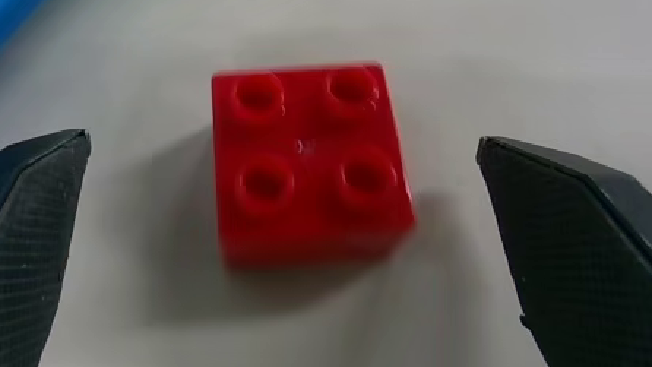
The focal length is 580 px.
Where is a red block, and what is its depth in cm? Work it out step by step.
Pixel: (309, 163)
Edges: (305, 68), (318, 262)
Apparent span = sqrt((318 - 305)^2 + (262 - 68)^2) = 194 px
Actual span: about 3.6 cm
Distance = focal length * actual span / apparent span = 580 * 3.6 / 194 = 10.8 cm
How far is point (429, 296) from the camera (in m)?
0.104
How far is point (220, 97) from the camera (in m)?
0.107
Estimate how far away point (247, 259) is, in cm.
10.5
